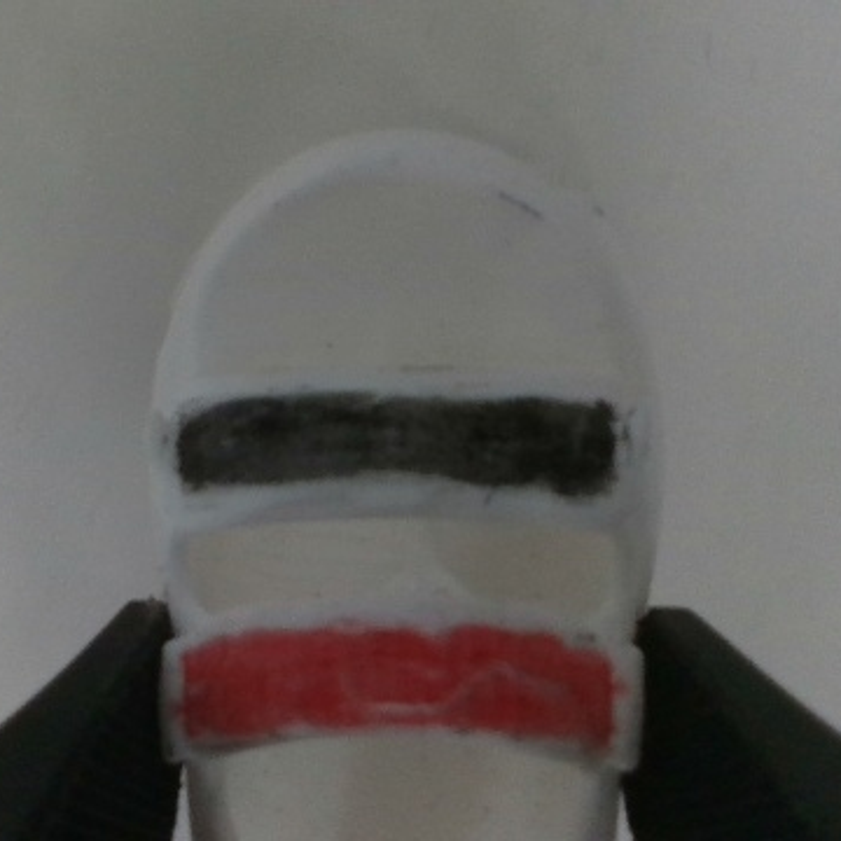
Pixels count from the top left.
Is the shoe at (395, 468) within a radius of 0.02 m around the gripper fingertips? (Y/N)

N

